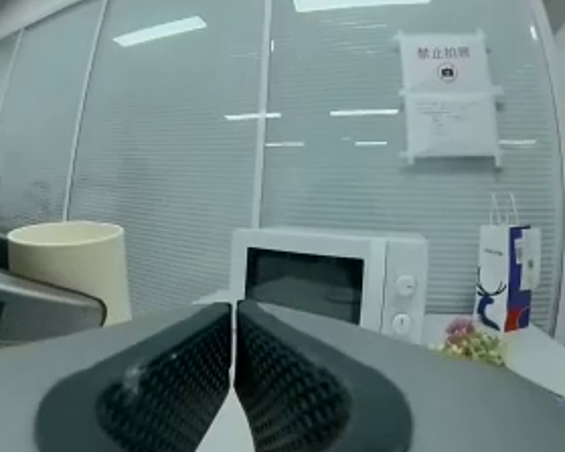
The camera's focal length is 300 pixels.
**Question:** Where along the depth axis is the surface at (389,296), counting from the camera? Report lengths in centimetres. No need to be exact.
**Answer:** 60 centimetres

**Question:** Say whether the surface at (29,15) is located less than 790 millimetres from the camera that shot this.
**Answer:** No

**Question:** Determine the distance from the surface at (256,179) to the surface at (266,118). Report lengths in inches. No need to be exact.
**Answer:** 9 inches

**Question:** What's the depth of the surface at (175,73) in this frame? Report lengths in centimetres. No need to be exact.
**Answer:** 123 centimetres

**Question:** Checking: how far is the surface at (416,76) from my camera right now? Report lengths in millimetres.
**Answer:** 969 millimetres

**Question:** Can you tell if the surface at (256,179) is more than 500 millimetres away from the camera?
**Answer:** Yes

